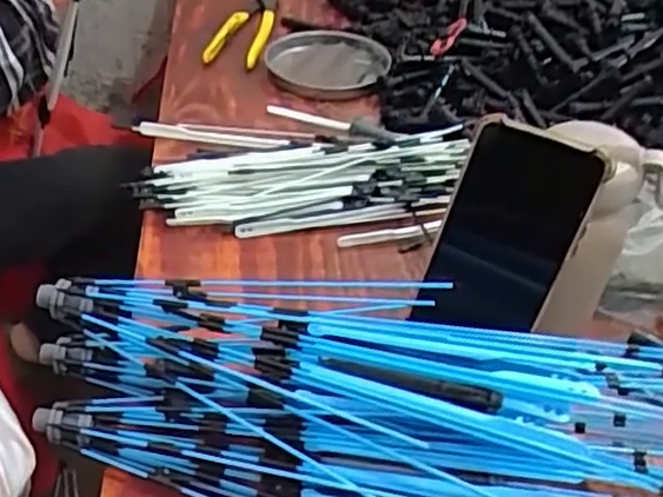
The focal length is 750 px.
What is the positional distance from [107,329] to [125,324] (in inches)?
0.46

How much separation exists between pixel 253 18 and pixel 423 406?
63.3cm

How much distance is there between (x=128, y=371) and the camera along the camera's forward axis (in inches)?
17.29

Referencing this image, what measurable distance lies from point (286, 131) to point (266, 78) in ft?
0.391

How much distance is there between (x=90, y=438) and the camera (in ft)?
1.340

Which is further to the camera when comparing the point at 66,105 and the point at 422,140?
the point at 66,105

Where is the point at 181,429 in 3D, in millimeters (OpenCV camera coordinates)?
(-84, 102, 413)

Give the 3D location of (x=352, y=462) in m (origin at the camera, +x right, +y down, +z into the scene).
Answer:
(0.010, 0.117, 0.413)

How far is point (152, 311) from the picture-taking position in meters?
0.406

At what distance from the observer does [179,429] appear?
41.3cm

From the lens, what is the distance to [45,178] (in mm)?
894

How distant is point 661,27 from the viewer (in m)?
0.811

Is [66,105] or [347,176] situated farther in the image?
[66,105]

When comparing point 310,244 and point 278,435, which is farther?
point 310,244

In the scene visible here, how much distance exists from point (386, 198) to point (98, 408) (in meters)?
0.310

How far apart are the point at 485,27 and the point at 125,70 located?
804mm

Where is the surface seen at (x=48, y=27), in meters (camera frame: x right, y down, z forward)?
(-0.285, -0.224, 0.729)

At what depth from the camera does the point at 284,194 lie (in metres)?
0.610

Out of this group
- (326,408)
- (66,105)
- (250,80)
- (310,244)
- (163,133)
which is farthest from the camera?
(66,105)

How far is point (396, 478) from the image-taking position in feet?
1.358

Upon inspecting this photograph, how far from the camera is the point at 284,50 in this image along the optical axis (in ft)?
2.775

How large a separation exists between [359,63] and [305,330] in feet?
1.633

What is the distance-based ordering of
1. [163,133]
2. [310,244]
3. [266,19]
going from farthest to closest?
[266,19] > [163,133] > [310,244]
